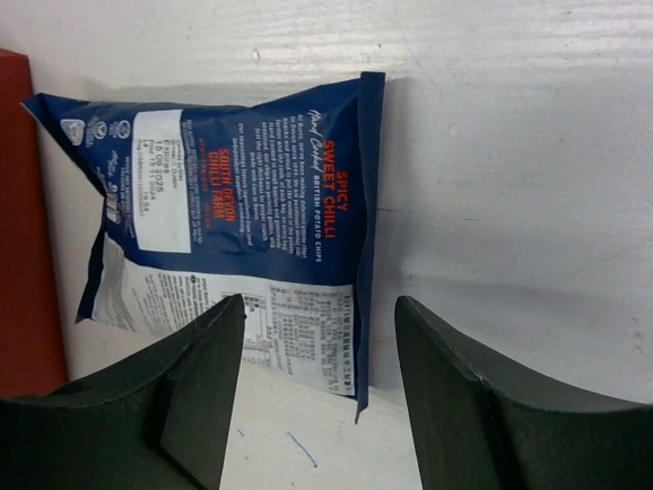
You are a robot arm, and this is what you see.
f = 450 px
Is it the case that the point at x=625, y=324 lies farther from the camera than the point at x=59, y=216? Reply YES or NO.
NO
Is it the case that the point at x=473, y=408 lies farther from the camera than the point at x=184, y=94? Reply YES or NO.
NO
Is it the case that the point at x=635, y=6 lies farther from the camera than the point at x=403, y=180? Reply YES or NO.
NO
